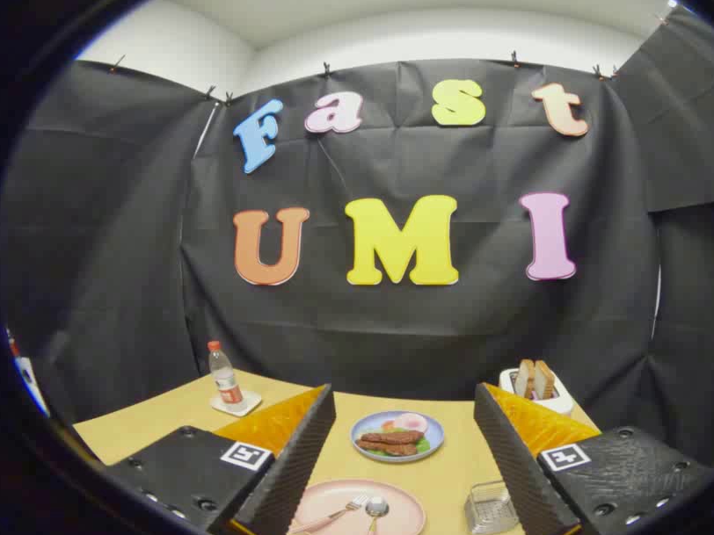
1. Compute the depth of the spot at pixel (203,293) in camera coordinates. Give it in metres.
It's 1.036m away.
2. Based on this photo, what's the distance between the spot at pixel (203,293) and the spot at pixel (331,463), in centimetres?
That's roughly 88.6cm.
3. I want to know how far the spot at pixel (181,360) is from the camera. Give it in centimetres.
Somewhere near 96.3cm.
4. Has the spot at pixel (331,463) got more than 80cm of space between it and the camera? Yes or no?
No
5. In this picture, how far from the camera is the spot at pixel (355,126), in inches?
Around 34.7in.
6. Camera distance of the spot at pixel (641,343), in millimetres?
541mm, roughly.
